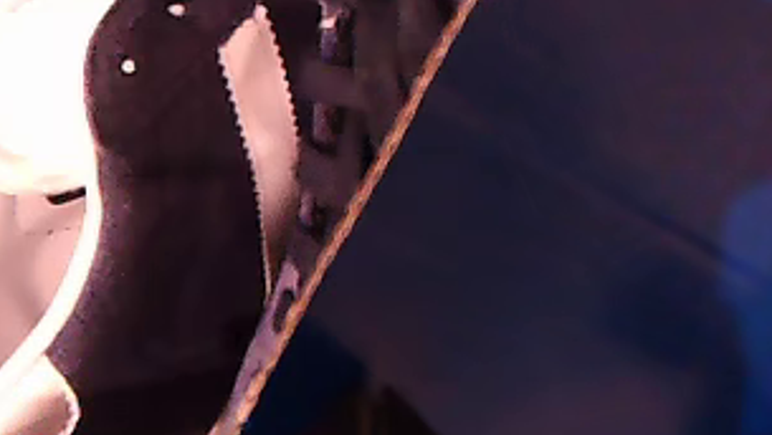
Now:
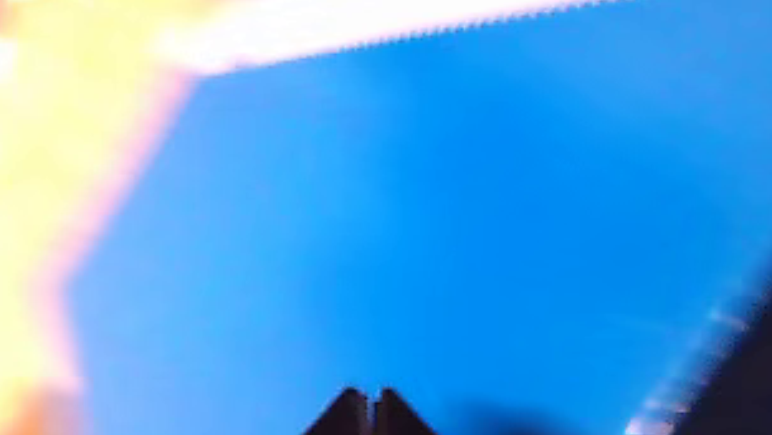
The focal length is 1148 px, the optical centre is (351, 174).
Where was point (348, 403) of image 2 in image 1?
on the gripper
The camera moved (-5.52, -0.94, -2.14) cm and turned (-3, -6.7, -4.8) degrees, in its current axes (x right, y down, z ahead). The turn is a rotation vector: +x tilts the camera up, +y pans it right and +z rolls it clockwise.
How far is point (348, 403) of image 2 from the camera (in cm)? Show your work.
Same point in image 1: it moves with the camera, so can't triangulate
Depth by eye ≈ 12.6 cm
